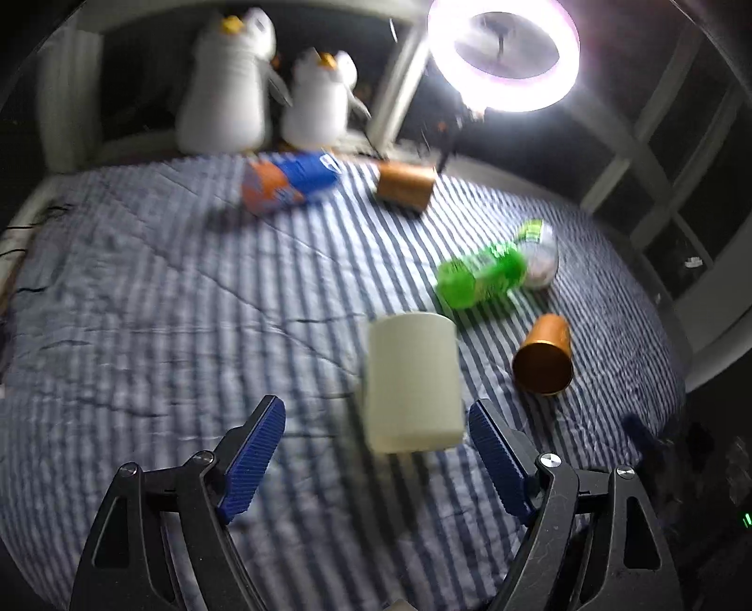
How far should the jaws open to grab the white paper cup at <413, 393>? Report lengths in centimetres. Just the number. 6.9
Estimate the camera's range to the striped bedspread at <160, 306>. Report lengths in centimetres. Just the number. 22.6
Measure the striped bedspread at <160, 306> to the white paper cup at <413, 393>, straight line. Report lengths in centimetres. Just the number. 24.8
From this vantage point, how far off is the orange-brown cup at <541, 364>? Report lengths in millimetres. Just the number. 316
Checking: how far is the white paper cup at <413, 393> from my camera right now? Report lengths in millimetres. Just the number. 186
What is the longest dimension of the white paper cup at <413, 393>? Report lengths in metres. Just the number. 0.098
